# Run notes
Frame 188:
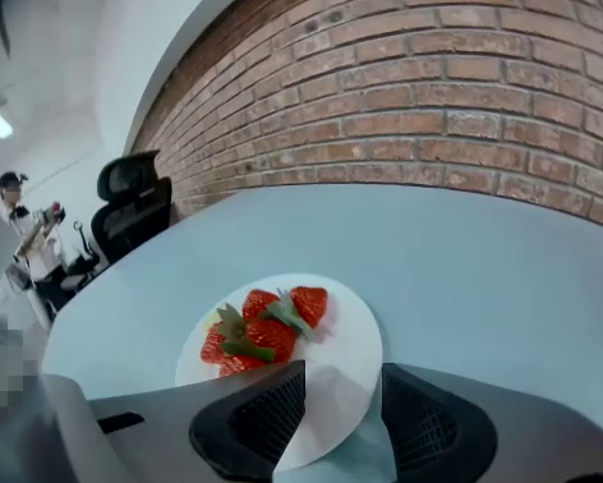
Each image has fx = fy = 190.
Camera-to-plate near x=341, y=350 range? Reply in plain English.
115 mm.
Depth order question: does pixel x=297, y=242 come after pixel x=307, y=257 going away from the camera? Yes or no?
yes
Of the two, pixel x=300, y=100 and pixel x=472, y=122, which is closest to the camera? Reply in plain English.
Going with pixel x=472, y=122.
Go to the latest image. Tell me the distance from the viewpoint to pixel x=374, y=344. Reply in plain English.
106 mm from the camera.
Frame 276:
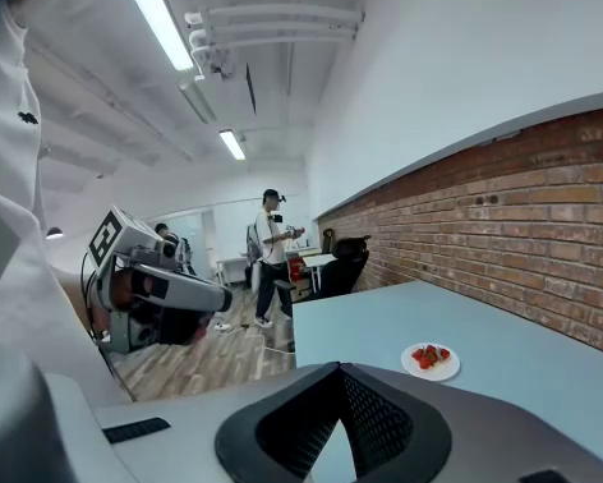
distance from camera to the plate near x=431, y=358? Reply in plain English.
About 353 mm.
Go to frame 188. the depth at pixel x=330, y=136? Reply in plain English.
498 mm, roughly.
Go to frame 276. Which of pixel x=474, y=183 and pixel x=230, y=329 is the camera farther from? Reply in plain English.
Pixel x=230, y=329 is deeper.
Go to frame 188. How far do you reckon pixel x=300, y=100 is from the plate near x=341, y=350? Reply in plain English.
approx 608 mm
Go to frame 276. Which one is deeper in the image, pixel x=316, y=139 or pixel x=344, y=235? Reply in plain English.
Pixel x=316, y=139 is the farther one.
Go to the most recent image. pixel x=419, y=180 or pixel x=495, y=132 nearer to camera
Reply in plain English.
Pixel x=495, y=132, it seems.
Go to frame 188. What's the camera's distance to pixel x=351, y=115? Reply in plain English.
Roughly 434 mm from the viewpoint.
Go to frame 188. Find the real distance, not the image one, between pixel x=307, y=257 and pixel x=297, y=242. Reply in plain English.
Straight line: 49 mm.
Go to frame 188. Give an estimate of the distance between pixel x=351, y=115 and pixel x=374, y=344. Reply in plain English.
They're about 509 mm apart.
